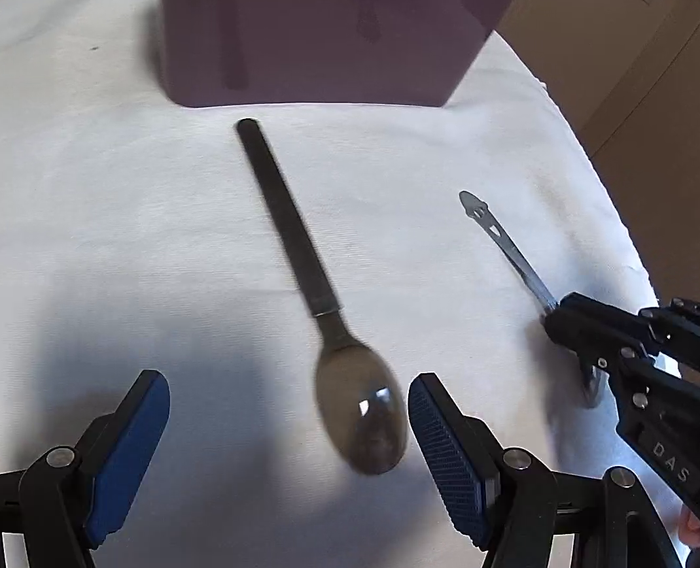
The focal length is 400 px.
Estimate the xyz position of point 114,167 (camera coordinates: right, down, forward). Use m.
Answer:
(-0.105, -0.053, 0.153)

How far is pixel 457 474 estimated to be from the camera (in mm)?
81

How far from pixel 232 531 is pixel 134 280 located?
0.331ft

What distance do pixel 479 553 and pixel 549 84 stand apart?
27.50 inches

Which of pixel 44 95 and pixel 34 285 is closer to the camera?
pixel 34 285

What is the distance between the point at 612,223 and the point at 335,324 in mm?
230

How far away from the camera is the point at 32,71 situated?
157mm

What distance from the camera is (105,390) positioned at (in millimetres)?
120

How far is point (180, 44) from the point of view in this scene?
5.78 inches

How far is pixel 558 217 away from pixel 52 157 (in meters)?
0.285

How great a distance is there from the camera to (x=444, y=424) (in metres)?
0.091

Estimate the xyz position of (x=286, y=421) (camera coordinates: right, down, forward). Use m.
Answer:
(-0.022, 0.050, 0.138)

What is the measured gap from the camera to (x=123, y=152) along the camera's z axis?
0.516 ft

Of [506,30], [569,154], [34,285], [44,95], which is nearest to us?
[34,285]

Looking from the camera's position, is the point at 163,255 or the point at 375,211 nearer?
the point at 163,255

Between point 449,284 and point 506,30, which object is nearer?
point 449,284

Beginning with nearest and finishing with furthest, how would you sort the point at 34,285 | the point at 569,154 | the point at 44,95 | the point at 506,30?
the point at 34,285, the point at 44,95, the point at 569,154, the point at 506,30

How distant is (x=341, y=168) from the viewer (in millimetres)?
190

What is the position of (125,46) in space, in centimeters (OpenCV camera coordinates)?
(-13.1, -14.5, 18.4)

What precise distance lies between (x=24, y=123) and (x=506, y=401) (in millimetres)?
275

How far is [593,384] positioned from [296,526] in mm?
168

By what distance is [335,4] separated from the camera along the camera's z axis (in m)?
0.151

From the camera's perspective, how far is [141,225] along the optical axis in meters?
0.147
